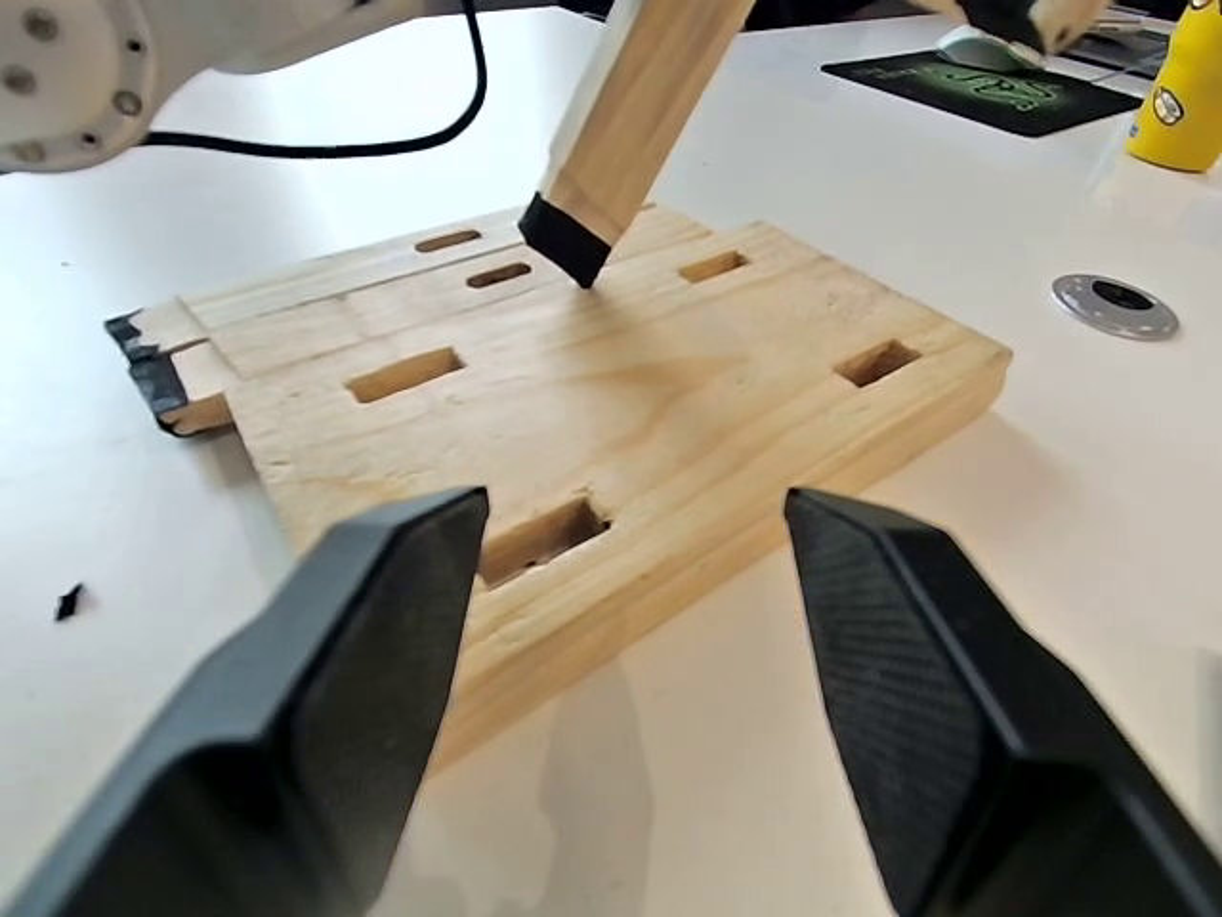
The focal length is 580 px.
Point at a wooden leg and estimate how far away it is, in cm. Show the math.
Pixel: (659, 52)
Opposite edges: (576, 92), (673, 146)
Apparent size = sqrt((673 - 576)^2 + (146 - 92)^2) = 111 px
Real size: about 3.7 cm
Distance = focal length * real size / apparent size = 580 * 3.7 / 111 = 19.3 cm
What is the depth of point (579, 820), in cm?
12.4
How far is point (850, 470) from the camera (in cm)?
17.8
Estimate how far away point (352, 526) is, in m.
0.076
